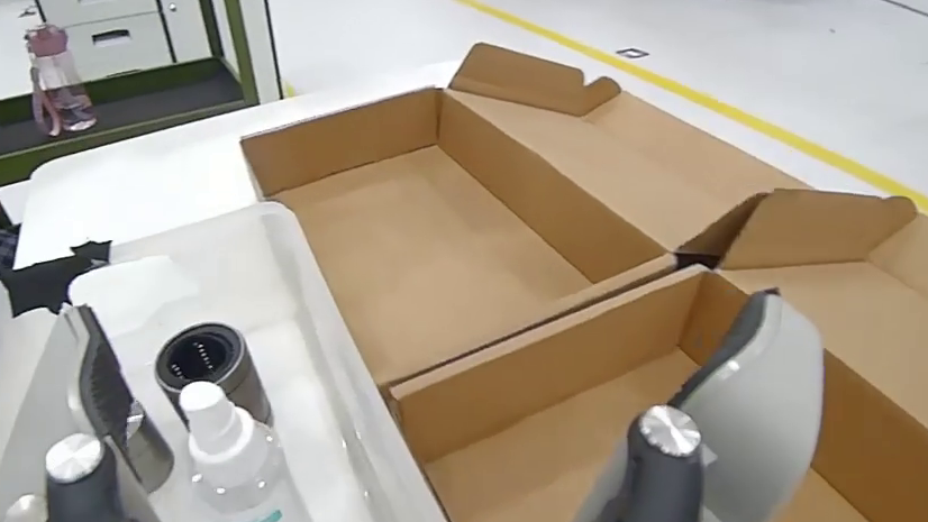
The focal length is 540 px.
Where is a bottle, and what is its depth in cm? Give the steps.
Location: (242, 481)
Endpoints: (202, 501), (285, 465)
Apparent size = sqrt((285 - 202)**2 + (501 - 465)**2) = 90 px
Physical size ~ 3.5 cm
Depth = focal length * physical size / apparent size = 540 * 3.5 / 90 = 21.0 cm
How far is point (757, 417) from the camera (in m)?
0.082
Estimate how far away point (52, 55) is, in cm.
108.8
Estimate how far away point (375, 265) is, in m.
0.453
